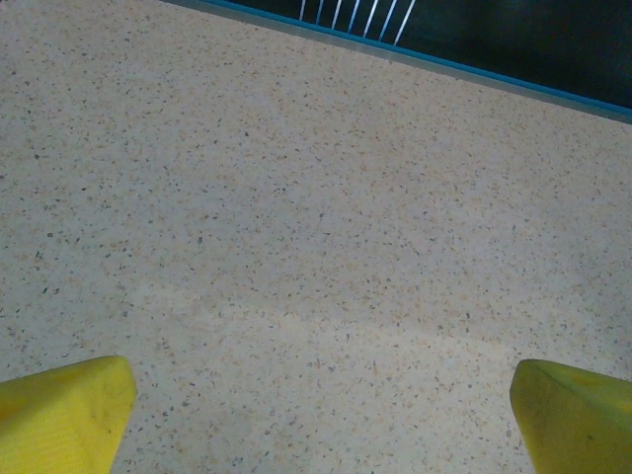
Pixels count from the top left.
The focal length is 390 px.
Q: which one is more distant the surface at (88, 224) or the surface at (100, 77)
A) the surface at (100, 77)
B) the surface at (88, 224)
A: A
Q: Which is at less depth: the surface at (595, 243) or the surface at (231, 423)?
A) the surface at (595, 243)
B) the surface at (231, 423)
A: B
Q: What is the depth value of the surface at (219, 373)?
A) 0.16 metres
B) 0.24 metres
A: B
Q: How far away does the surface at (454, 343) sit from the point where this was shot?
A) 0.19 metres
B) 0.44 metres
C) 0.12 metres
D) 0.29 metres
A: D
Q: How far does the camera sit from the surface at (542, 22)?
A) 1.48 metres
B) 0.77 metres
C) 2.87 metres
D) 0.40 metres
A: D
